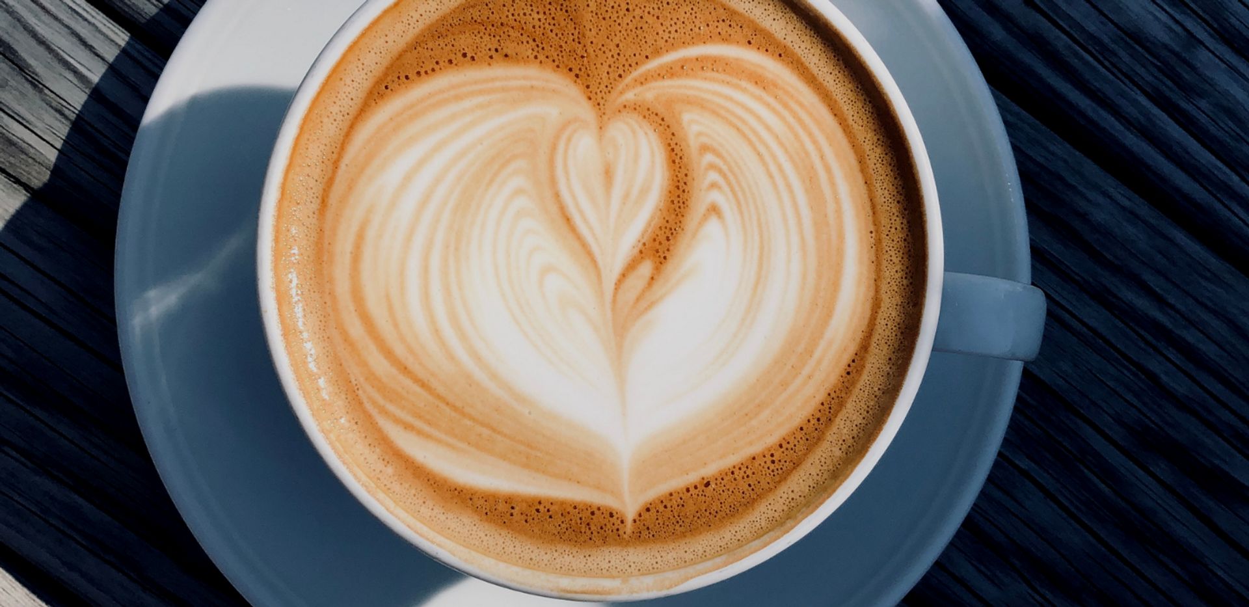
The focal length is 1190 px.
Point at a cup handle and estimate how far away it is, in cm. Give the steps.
Pixel: (989, 317)
Endpoints: (940, 311), (1045, 325)
Size in pixels = √((1045 − 940)² + (325 − 311)²) = 106 px
Physical size ≈ 1.6 cm
Distance from the camera = focal length × physical size ÷ size in pixels = 1190 × 1.6 ÷ 106 = 18.0 cm
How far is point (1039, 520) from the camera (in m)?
0.248
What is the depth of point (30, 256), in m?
0.229
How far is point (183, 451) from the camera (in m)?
0.198
